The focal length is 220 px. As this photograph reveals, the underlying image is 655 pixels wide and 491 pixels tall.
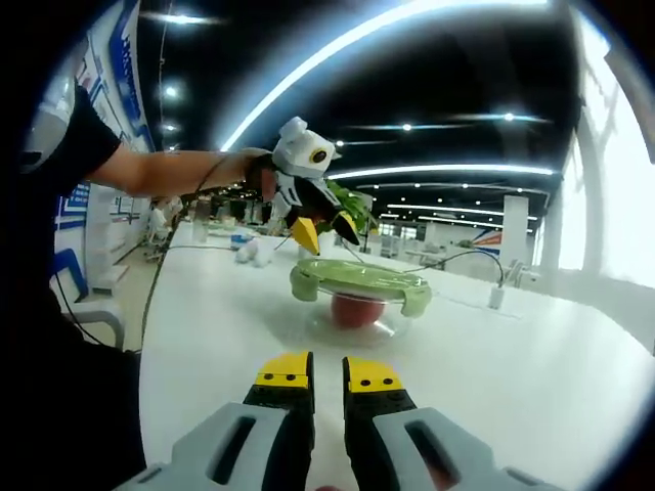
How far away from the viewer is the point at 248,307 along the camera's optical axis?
0.278 meters

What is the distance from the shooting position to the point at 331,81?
233.2cm

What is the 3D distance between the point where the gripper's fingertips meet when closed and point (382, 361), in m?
0.091

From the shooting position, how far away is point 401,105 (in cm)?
260.9

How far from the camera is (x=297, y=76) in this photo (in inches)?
77.65

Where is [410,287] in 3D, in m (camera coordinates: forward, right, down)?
(0.213, 0.074, 0.037)

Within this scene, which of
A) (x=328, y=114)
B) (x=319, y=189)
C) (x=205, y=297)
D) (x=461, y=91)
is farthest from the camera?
(x=328, y=114)

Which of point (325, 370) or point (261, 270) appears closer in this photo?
point (325, 370)

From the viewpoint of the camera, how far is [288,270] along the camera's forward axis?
57.2cm

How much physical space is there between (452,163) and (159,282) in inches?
186.49

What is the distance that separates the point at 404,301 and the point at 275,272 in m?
0.395

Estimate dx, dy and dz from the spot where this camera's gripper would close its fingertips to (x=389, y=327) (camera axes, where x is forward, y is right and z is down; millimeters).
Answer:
(156, 58, 50)

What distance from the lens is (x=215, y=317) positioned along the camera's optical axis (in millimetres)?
223

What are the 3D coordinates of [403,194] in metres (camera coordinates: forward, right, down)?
(5.671, 1.784, -1.593)

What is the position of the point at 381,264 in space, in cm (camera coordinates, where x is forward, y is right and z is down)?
(101.3, 19.9, 5.8)

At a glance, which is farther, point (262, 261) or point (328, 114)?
point (328, 114)

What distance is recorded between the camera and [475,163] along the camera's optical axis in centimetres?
345.9

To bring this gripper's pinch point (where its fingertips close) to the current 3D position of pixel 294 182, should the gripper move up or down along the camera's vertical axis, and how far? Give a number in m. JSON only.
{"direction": "up", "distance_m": 0.158}

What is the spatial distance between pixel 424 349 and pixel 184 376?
24.5 centimetres

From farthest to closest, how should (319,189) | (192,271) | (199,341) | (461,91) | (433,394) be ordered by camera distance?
(461,91) > (192,271) > (319,189) > (199,341) > (433,394)

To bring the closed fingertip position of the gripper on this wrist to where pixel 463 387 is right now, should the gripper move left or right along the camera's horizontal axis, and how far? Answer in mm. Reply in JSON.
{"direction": "right", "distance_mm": 102}

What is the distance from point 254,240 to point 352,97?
308.2cm

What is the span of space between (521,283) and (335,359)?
304.0 cm

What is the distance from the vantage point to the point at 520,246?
12.967 feet

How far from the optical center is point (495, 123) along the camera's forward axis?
2195 mm

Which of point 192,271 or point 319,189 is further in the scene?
point 192,271

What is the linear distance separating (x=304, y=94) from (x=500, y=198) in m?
5.428
